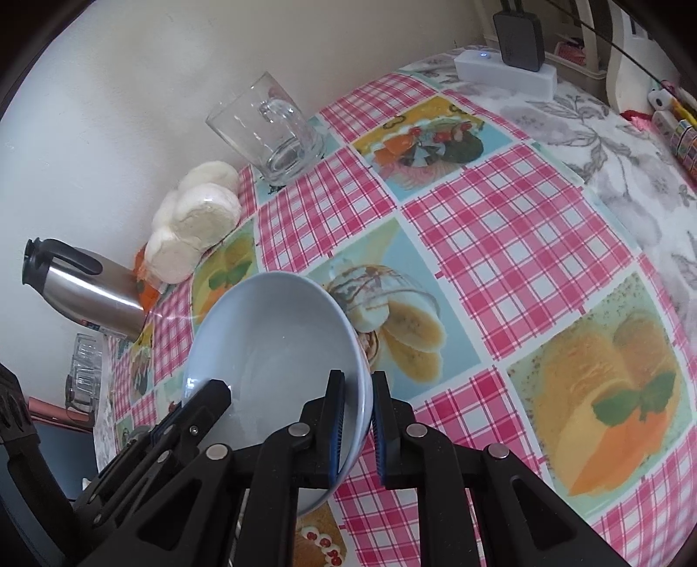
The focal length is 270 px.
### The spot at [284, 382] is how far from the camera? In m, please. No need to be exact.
0.14 m

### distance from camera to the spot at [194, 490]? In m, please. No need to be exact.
0.05 m

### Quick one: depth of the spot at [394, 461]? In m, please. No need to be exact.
0.07 m

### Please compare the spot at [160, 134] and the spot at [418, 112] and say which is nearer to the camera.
The spot at [418, 112]

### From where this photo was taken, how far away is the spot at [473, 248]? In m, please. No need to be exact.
0.15 m

